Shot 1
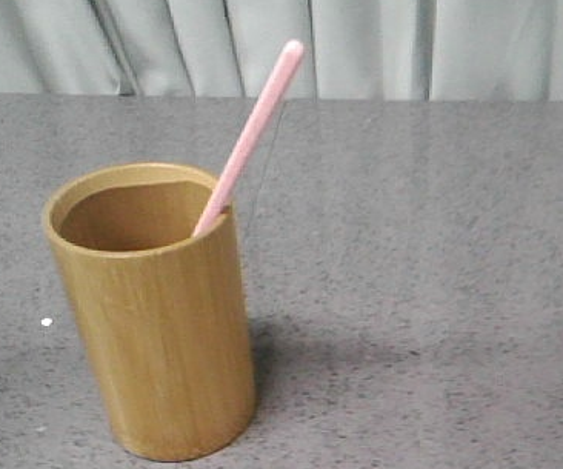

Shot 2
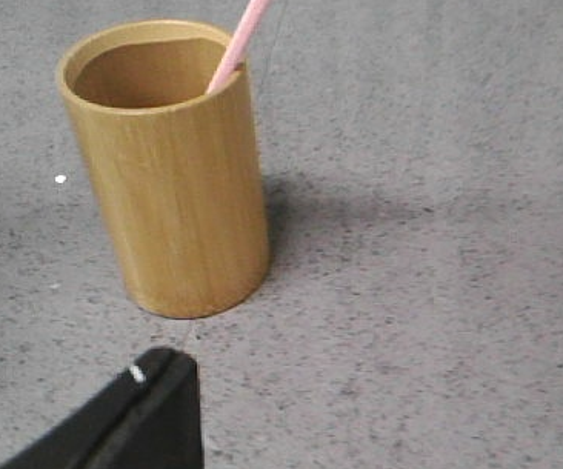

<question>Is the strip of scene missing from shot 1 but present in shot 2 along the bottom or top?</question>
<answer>bottom</answer>
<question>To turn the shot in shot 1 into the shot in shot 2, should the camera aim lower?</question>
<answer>yes</answer>
